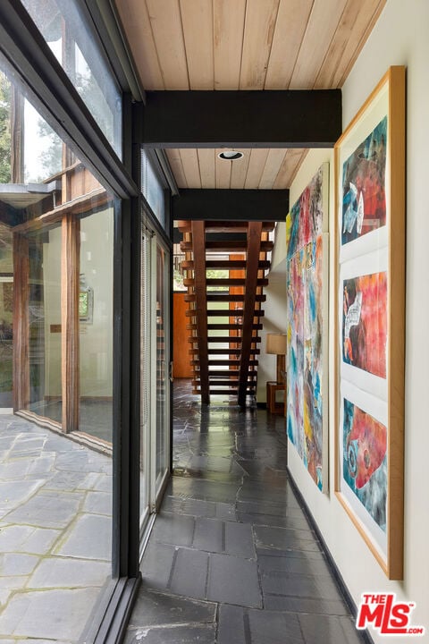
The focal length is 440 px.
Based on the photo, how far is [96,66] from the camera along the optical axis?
1775 millimetres

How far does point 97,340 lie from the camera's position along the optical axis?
7.02 ft

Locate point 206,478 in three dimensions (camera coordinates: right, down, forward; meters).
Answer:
(-0.07, 1.42, 4.00)

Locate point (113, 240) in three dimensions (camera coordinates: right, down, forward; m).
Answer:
(-0.52, -0.42, 2.29)

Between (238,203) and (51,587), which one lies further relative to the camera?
(238,203)

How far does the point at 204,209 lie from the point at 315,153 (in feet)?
4.73

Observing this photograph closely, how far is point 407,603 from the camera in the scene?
1490 millimetres

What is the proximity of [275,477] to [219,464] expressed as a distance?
0.61m

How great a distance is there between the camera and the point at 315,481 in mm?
2828

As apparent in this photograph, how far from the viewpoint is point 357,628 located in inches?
76.7

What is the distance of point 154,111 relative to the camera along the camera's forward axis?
230 centimetres

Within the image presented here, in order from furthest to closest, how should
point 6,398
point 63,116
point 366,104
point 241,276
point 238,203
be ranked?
point 241,276 > point 238,203 > point 366,104 > point 63,116 > point 6,398

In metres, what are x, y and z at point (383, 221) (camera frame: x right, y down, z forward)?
(0.62, -0.37, 1.62)

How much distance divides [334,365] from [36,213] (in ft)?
5.48

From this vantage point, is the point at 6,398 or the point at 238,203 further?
the point at 238,203

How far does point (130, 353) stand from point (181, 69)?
140 centimetres

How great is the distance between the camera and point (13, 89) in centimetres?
110

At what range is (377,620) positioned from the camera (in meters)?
1.74

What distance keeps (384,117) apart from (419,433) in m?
1.12

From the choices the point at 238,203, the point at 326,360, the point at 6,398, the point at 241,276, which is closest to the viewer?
the point at 6,398

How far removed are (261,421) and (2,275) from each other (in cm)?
560

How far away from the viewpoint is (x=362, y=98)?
6.43 feet

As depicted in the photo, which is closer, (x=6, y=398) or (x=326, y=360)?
(x=6, y=398)
